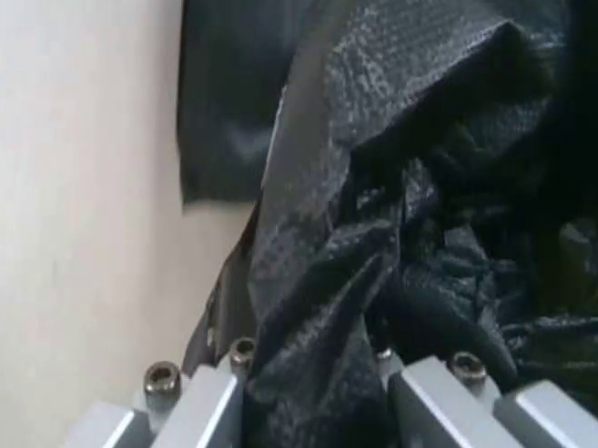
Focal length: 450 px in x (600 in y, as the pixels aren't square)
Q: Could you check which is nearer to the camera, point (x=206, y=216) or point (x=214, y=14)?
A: point (x=214, y=14)
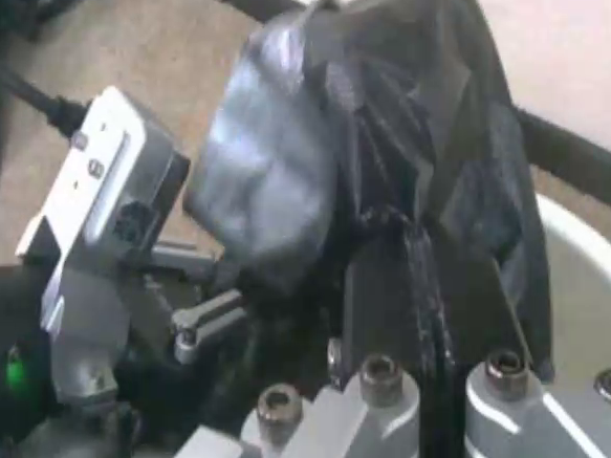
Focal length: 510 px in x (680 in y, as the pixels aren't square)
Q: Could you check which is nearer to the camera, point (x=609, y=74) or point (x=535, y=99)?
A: point (x=609, y=74)
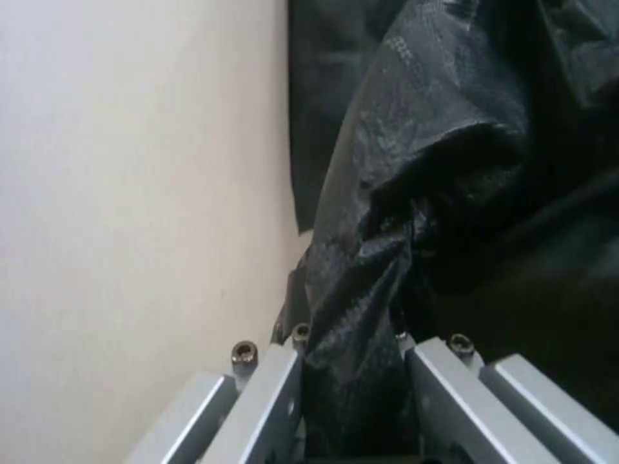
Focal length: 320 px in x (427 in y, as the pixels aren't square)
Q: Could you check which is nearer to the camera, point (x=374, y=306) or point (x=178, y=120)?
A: point (x=374, y=306)
